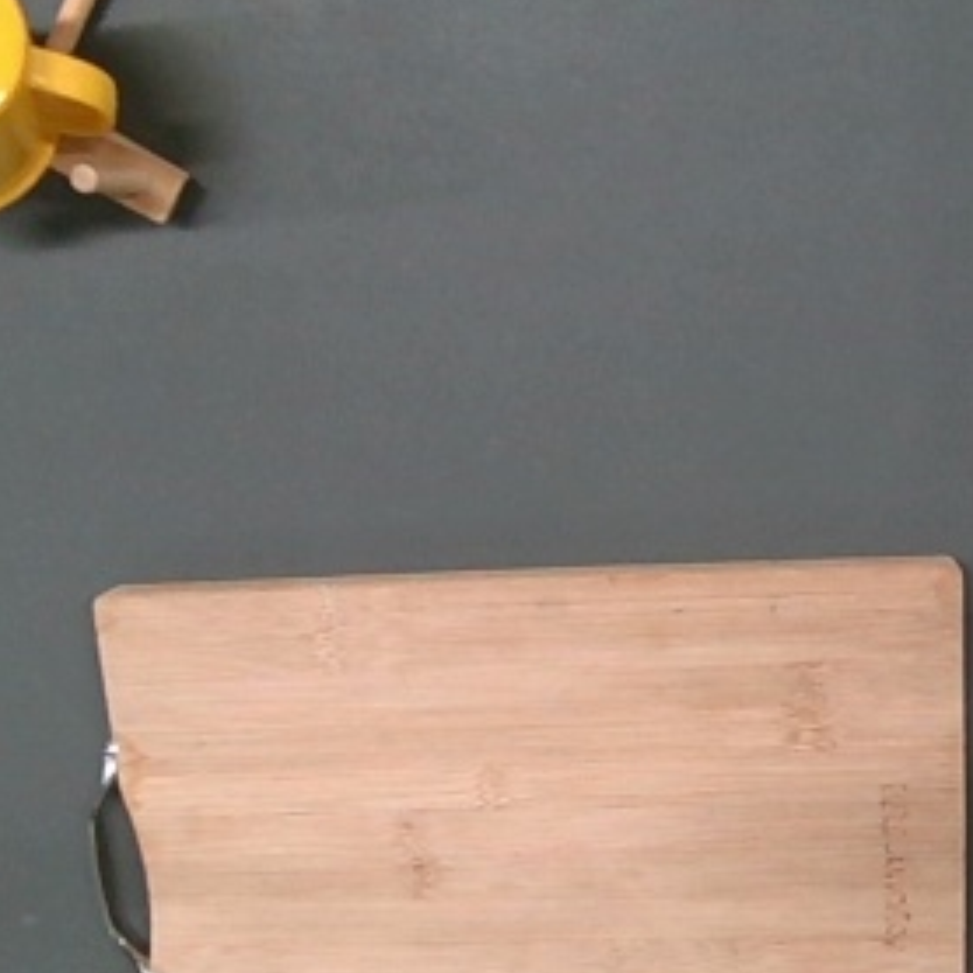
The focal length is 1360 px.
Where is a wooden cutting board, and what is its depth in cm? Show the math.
Position in the image: (526, 852)
Endpoints: (145, 858), (964, 847)
Apparent size = √((964 − 145)² + (858 − 847)²) = 819 px
Real size ≈ 32.7 cm
Distance from the camera = focal length × real size ÷ apparent size = 1360 × 32.7 ÷ 819 = 54.3 cm
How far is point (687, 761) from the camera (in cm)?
52.0
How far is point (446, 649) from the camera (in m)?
0.518
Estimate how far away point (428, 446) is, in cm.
51.3
